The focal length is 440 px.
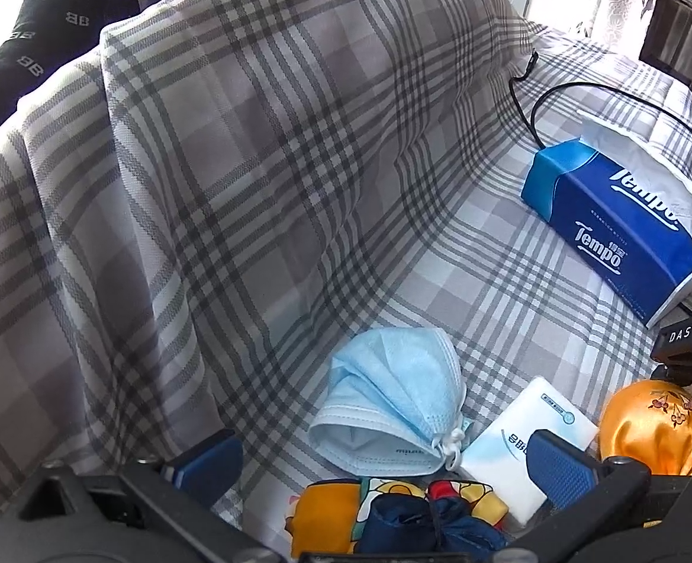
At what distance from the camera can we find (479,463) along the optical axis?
205 mm

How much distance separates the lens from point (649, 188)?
0.28 metres

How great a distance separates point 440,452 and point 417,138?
217 millimetres

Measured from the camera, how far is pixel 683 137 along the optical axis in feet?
1.42

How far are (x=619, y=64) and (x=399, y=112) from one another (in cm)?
50.8

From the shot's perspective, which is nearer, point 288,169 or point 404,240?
point 288,169

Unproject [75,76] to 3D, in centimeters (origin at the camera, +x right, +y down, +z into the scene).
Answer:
(-11.2, -8.6, 14.3)

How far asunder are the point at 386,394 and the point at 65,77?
0.21 m

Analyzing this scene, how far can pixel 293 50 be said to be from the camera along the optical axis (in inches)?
8.24

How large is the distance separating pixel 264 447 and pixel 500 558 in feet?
0.65

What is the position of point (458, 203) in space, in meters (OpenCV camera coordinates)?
(0.094, -0.067, 0.364)

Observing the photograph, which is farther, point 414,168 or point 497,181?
point 497,181

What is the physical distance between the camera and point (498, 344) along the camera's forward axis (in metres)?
0.28

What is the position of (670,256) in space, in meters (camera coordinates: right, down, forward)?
(0.229, -0.024, 0.254)

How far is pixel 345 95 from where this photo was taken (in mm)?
234

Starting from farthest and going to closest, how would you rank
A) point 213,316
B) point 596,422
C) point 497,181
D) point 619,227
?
point 497,181 > point 619,227 > point 596,422 > point 213,316

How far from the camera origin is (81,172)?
143mm

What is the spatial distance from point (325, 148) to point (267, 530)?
8.12 inches

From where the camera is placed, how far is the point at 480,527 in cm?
16.6

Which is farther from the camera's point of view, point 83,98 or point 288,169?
point 288,169

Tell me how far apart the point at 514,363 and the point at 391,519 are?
5.72 inches

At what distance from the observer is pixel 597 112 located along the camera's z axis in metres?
0.46

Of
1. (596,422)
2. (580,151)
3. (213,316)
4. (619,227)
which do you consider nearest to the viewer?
(213,316)
